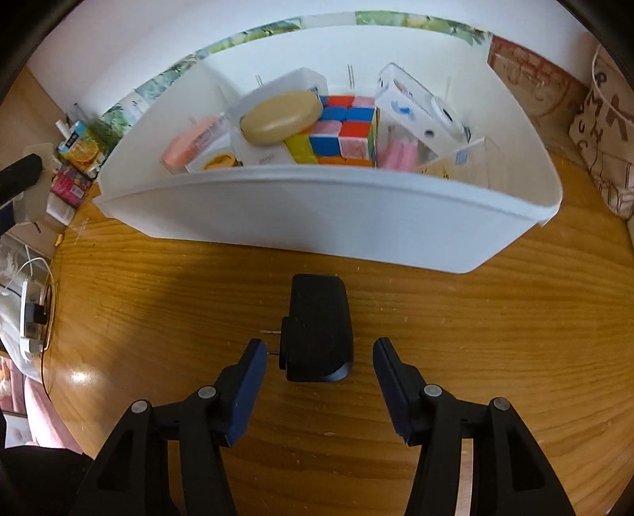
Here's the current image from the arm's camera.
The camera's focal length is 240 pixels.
Q: Point column 239, row 115 from point column 414, row 374, distance (centimetres)?
A: Around 21.4 cm.
Q: Find the distance between point column 239, row 115 and the camera. Answer in centimetres.
A: About 16.0 cm from the camera.
Q: How long would a straight line from point column 474, row 253 to point column 307, row 262 be (centimetres)?
A: My estimate is 10.4 cm.
Q: What margin of depth does point column 307, row 262 have over point column 486, row 258 (centimetres)?
A: Looks like 5.2 cm.
Q: Which has the larger distance to the camera, point column 214, row 243 or point column 414, row 374?
A: point column 214, row 243
